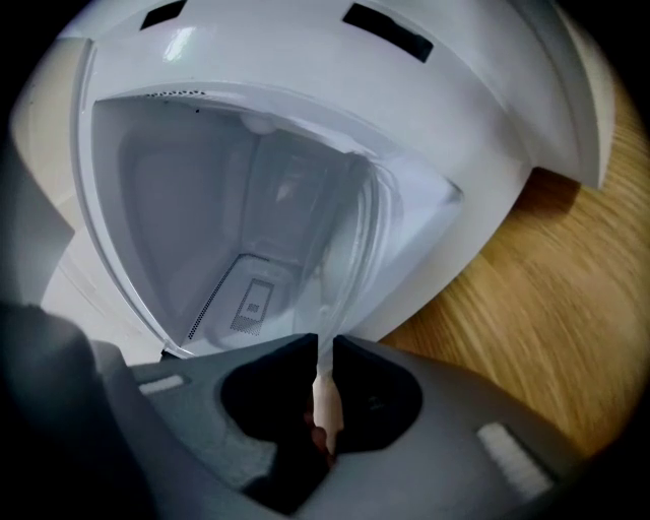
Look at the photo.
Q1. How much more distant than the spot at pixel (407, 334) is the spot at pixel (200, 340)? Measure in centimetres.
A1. 7.8 centimeters more distance.

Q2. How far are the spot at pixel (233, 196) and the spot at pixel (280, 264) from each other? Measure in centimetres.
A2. approx 19.2 centimeters

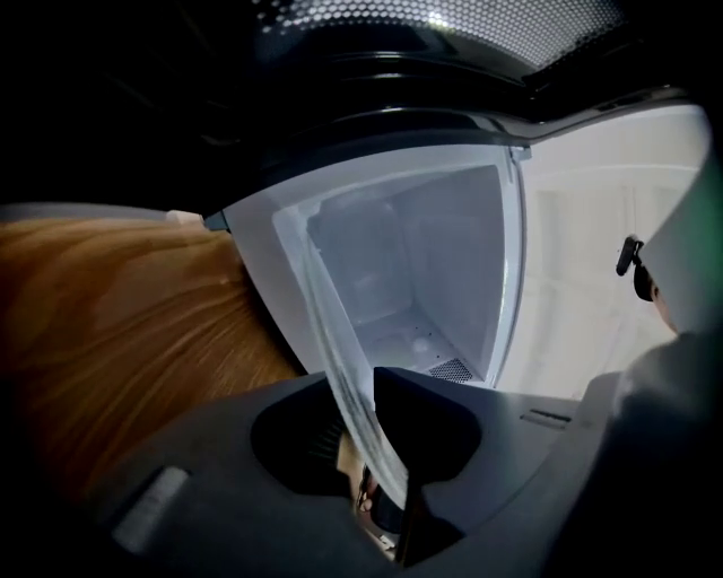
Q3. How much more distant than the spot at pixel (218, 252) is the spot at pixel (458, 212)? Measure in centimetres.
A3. 8.0 centimeters more distance.

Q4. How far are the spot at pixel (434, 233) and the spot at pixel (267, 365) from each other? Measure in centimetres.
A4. approx 27.0 centimeters

